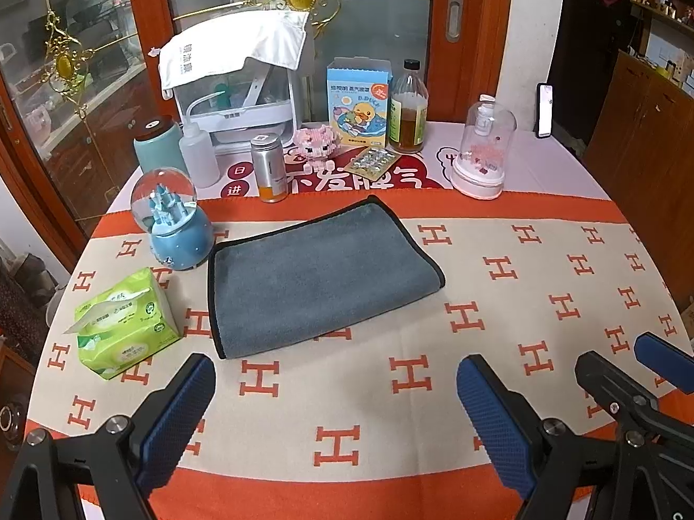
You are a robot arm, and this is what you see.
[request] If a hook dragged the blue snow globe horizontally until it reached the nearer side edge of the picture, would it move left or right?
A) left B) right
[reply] A
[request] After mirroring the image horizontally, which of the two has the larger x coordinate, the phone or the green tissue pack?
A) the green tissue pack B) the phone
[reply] A
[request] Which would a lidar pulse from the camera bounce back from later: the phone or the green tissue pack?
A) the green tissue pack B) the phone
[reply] B
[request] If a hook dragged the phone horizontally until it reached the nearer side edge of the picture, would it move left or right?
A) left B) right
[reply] B
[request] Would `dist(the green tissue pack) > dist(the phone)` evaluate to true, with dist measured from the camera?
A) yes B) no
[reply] B
